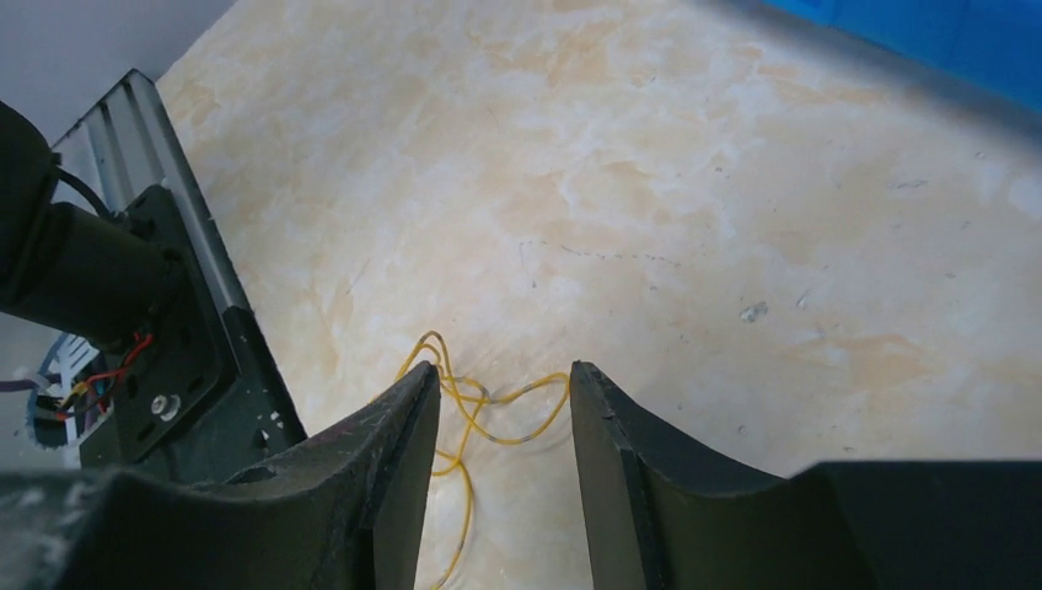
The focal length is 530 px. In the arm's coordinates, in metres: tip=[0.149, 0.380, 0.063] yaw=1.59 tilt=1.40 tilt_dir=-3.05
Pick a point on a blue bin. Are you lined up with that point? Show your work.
Blue bin: at (975, 37)
Going straight down, the gripper lands at: (565, 420)
Error right in the picture ~ 0.136 m
Error up in the picture ~ 0.076 m
Picture right, in the arm's axes = (cos(yaw), sin(yaw)) = (cos(1.59), sin(1.59)) = (-0.019, 1.000)
Picture up, in the arm's axes = (-sin(yaw), cos(yaw)) = (-1.000, -0.019)
Move = error right * picture right + error up * picture up = 0.136 * (-0.019, 1.000) + 0.076 * (-1.000, -0.019) = (-0.079, 0.135) m
New position = tip + move = (0.149, 0.380) + (-0.079, 0.135) = (0.070, 0.515) m
Distance to move = sqrt((-0.079)**2 + 0.135**2) = 0.156 m
Lined up (within 0.02 m)? 0.156 >= 0.02, so no
